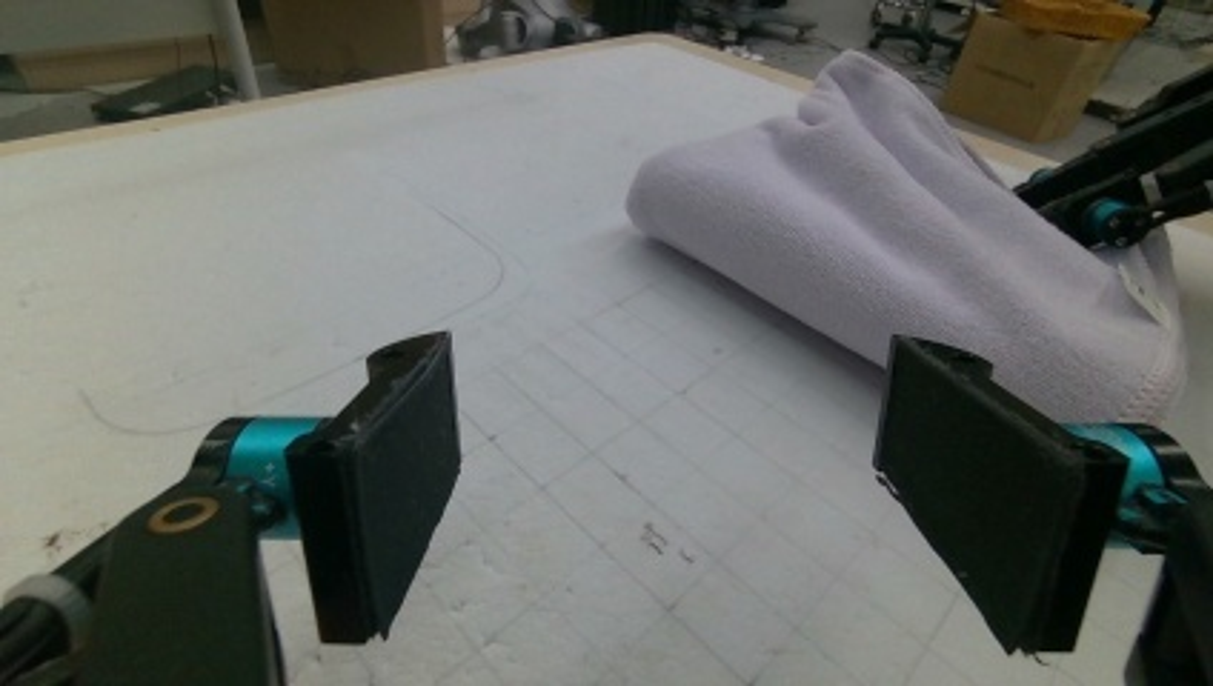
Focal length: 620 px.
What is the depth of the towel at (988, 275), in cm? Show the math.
True size ≈ 17.3 cm
Edge pixels: (734, 132), (1180, 384)
Size in the image = sqrt((1180 - 734)^2 + (384 - 132)^2) = 512 px
Depth = focal length * true size / size in the image = 620 * 17.3 / 512 = 20.9 cm
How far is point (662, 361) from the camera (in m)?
0.221
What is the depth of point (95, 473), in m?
0.164
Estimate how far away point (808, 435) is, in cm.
20.0
